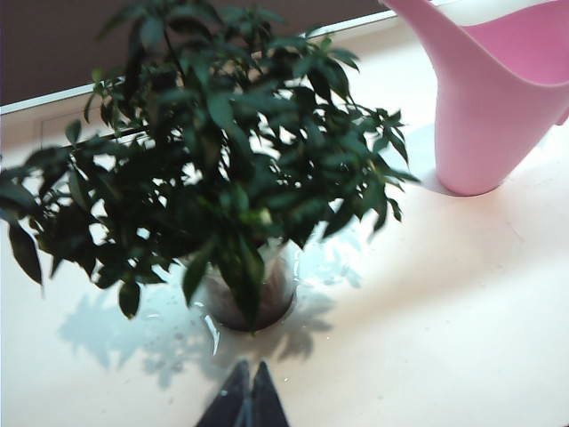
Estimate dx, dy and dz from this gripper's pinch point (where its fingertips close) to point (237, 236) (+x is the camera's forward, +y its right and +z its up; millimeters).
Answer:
(65, -12, 29)

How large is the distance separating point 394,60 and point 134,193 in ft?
2.058

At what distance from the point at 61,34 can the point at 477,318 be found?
2.290ft

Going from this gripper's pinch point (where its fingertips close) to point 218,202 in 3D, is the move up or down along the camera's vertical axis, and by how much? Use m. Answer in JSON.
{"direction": "up", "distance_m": 0.043}

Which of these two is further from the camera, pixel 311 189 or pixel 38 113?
pixel 38 113

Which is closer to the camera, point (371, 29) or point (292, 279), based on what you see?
point (292, 279)

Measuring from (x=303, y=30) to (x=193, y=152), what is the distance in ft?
2.198

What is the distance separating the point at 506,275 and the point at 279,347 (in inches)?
10.51

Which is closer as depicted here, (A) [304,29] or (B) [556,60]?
(B) [556,60]

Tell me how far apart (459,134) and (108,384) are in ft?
1.481

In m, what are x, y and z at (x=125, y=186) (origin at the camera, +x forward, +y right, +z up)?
(0.205, -0.084, 0.014)

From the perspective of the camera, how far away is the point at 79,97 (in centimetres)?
70.8

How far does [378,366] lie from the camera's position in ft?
1.330

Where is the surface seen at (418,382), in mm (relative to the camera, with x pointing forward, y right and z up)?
(395, 123, -163)

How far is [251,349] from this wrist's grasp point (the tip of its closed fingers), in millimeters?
346

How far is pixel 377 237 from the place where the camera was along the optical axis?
1.639 feet

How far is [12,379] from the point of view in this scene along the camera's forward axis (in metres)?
0.417

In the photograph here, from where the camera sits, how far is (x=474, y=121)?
0.418 m

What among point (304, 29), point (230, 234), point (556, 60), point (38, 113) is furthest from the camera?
point (304, 29)

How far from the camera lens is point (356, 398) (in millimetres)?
389

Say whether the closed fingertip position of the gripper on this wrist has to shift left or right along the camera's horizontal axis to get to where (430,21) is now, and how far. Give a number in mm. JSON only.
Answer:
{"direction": "right", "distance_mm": 123}

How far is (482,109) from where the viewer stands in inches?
15.79

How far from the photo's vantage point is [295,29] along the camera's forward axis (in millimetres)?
748

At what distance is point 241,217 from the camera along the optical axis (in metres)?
0.155

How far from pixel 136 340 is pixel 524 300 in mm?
422

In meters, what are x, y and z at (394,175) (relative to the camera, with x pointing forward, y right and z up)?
(0.199, 0.050, 0.019)

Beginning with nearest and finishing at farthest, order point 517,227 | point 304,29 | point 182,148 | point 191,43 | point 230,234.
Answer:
point 230,234 → point 182,148 → point 191,43 → point 517,227 → point 304,29
